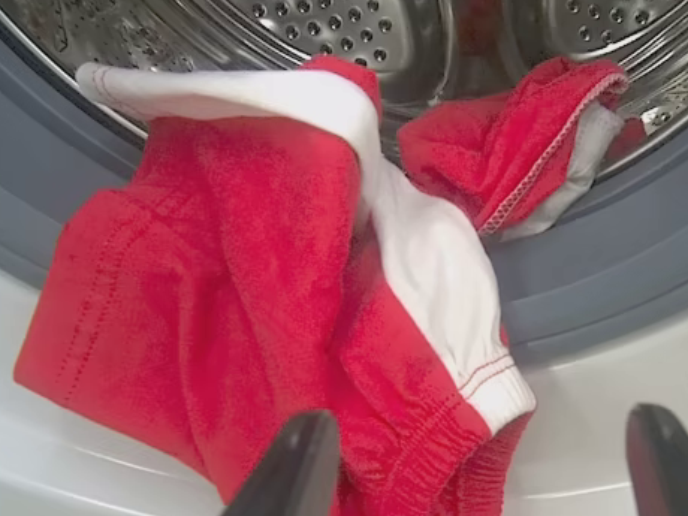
distance from the clothes located at (299,326) to pixel (594,452)? Tell me briefly.
=> They're about 12.8 centimeters apart.
Determine whether the clothes located at (299,326) is positioned at a distance of less than 9 centimeters from the camera.
=> No
Is pixel (548,255) or pixel (670,515) the nearer one? Tell me briefly.
=> It looks like pixel (670,515) is nearer.
Say how far pixel (670,515) is from pixel (548,255). Tell me briefly.
=> roughly 17.6 centimeters
depth from camera for pixel (588,207)
Tell me briefly.
=> 25.2 centimeters, roughly.
Compare the depth of pixel (277,262) and pixel (594,452). Which is farther? Tell me briefly.
=> Pixel (594,452) sits farther back.
